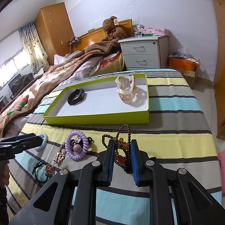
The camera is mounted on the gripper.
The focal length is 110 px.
the depth at point column 96, row 128 in cm? Format: JSON

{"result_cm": 21.3}

please estimate depth for point column 118, row 48
(in cm) Format: JSON

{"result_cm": 102.2}

Order point column 160, row 114 and point column 53, row 136 by distance to the camera: which is closest? Format: JSON

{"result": "point column 160, row 114"}

How far is it from point column 118, row 48 over to point column 180, row 65 in cm? Format: JSON

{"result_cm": 68.6}

How far away does point column 82, row 38 sit from the point where this was shot in cm? Format: JSON

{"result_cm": 162.3}

Judging by depth only, is point column 180, row 65 nearer to the viewer than point column 114, row 73? Format: JSON

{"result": false}

What distance is there between point column 53, row 136 and point column 82, row 38 in cm? Format: JSON

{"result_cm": 208.2}

Find the distance between point column 160, row 114 and point column 114, row 73. (in cm) Format: JSON

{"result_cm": 26.7}

